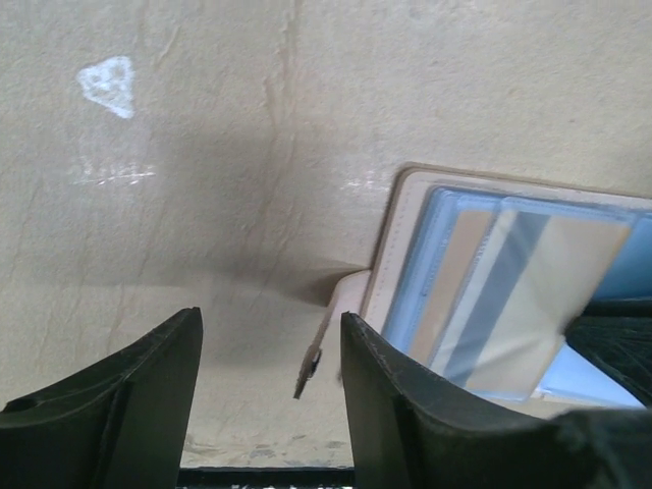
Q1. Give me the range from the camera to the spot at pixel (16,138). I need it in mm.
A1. 126 mm

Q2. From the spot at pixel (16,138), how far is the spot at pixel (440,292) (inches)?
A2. 6.2 in

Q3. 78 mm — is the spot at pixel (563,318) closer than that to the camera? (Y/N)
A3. N

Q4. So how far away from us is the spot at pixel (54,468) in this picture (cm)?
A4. 5.3 cm

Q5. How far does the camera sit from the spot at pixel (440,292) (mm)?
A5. 179 mm

